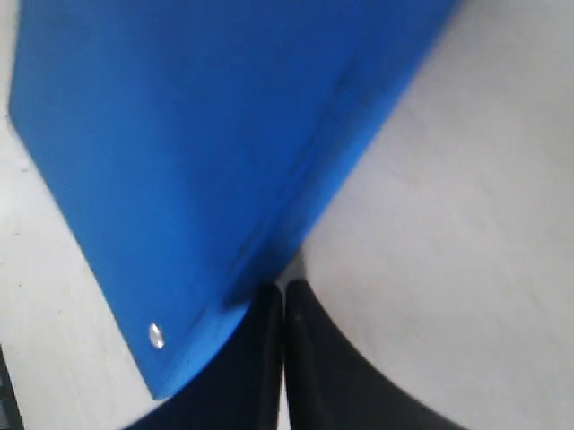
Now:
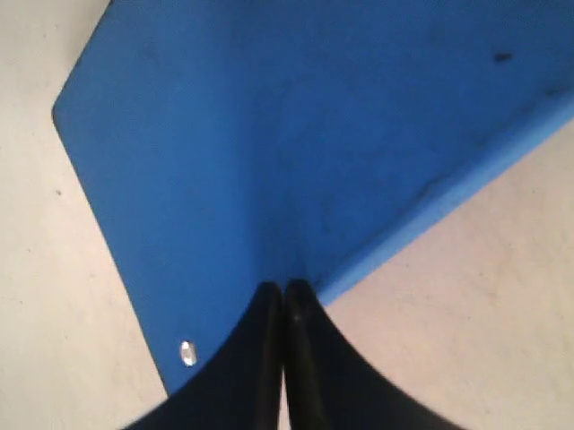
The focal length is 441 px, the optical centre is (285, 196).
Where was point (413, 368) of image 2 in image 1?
[353, 297]
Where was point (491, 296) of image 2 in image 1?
[420, 201]
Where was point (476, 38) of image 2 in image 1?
out of view
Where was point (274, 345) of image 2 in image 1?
on the gripper
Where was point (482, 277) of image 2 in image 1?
[408, 181]
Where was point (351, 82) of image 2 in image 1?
out of view
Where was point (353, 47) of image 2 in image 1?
out of view
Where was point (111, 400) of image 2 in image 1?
[99, 374]
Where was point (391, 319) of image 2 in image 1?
[326, 247]
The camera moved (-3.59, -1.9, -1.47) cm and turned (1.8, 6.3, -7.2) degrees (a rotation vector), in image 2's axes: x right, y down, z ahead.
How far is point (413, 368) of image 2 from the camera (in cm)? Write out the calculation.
In image 1: (353, 297)
Lens distortion: small
Without the rotation = (353, 297) rotated by (-1.8, -6.3, 7.2) degrees = (290, 315)
Disparity in x = 290 - 413 = -123 px
Pixels from centre = 290 - 285 = 5 px
Depth = (focal length · move right - pixels from centre · move ahead) / disparity = (441 · (-3.59) - 5 · (-1.47)) / (-123) = (-1583.19 - (-7.35)) / (-123) = -1575.84 / (-123) = 12.8 cm
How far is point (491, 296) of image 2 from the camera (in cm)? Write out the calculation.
In image 1: (420, 201)
Lens distortion: small
Without the rotation = (420, 201) rotated by (-1.8, -6.3, 7.2) degrees = (366, 228)
Disparity in x = 366 - 491 = -125 px
Pixels from centre = 366 - 285 = 81 px
Depth = (focal length · move right - pixels from centre · move ahead) / disparity = (441 · (-3.59) - 81 · (-1.47)) / (-125) = (-1583.19 - (-119.07)) / (-125) = -1464.12 / (-125) = 11.7 cm
